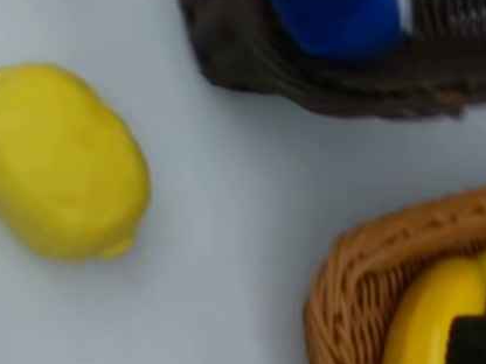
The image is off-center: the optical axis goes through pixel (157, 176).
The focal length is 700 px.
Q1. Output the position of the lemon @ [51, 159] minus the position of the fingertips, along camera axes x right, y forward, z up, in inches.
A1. -1.7, 5.0, 1.4

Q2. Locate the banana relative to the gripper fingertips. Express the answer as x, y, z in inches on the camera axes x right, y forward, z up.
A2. 5.0, 7.7, -0.8

